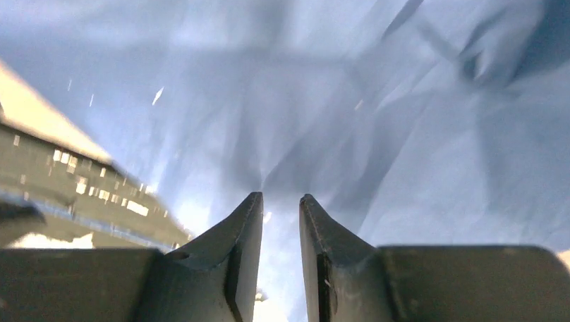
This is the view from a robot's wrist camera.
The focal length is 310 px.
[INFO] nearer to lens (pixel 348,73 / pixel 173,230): Pixel 348,73
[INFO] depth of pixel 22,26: 13.5 centimetres
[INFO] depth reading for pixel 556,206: 12.9 centimetres
